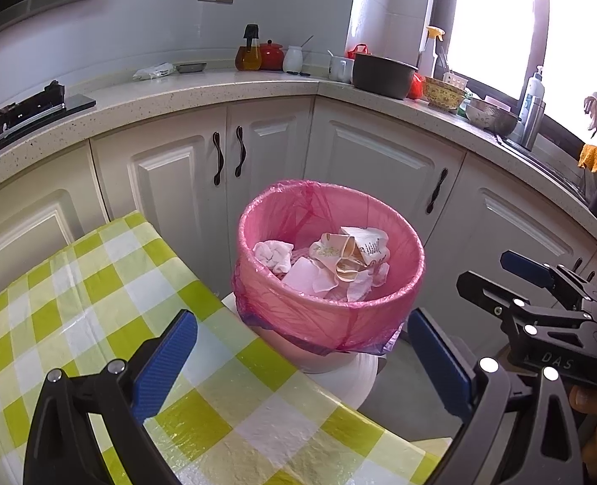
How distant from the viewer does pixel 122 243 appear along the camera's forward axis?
0.34 meters

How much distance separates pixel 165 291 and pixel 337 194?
0.29m

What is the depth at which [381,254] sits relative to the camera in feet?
1.20

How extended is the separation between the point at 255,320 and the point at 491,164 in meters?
0.57

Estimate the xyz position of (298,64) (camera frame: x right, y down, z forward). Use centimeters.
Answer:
(-0.4, -65.1, 78.4)

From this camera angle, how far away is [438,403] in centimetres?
71.5

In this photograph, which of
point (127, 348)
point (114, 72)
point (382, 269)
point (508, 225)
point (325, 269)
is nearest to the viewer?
point (127, 348)

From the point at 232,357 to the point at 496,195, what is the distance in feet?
2.03

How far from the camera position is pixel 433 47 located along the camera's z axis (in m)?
0.75

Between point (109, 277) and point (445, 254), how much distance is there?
74.7 cm

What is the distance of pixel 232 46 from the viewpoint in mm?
877

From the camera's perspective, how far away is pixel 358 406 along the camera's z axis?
0.34 m

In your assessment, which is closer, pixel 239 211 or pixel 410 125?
pixel 410 125

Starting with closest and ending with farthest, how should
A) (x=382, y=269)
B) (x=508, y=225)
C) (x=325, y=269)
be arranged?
(x=325, y=269) → (x=382, y=269) → (x=508, y=225)

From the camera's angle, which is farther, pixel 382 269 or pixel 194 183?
pixel 194 183

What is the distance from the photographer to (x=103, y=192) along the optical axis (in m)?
0.36

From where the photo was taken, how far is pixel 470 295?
13.9 centimetres

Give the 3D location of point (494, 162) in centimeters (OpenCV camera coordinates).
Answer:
(42.1, -17.1, 41.7)

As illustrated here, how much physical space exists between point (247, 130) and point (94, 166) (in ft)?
1.17

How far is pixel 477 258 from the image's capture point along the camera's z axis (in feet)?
1.84

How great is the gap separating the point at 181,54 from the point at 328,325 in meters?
1.07

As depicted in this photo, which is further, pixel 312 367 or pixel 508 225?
pixel 508 225

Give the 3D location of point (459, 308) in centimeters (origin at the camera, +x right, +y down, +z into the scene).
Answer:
(48.8, 20.3, 65.8)
